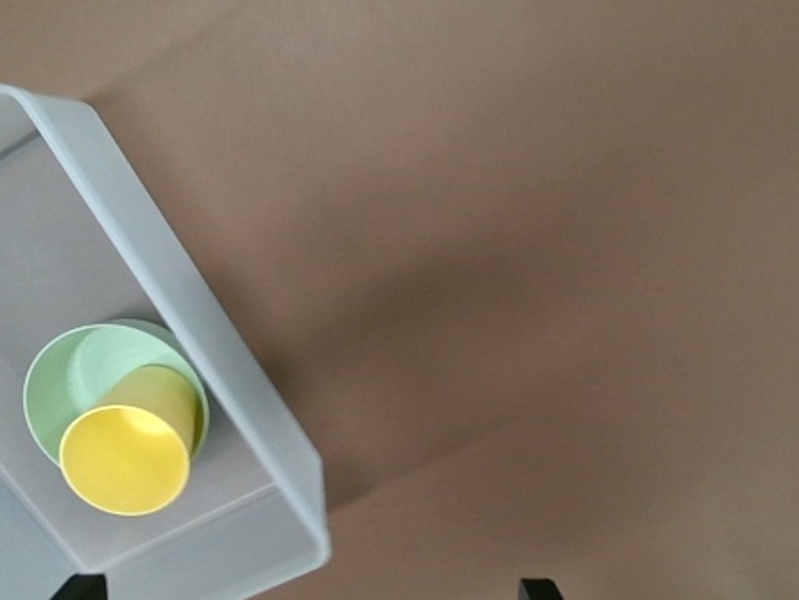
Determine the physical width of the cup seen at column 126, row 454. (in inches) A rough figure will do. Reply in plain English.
Width-wise, the cup seen at column 126, row 454 comes in at 4 inches.
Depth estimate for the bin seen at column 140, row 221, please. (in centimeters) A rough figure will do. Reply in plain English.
The camera sees the bin seen at column 140, row 221 at a depth of 41 centimeters.
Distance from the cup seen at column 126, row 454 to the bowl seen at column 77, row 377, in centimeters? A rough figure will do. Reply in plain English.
The Euclidean distance from the bowl seen at column 77, row 377 to the cup seen at column 126, row 454 measures 9 centimeters.
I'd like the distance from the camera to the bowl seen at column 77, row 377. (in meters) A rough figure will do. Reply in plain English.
The range from the camera to the bowl seen at column 77, row 377 is 0.50 meters.
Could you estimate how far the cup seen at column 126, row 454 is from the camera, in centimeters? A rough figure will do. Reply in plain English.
Relative to the camera, the cup seen at column 126, row 454 sits at a depth of 44 centimeters.
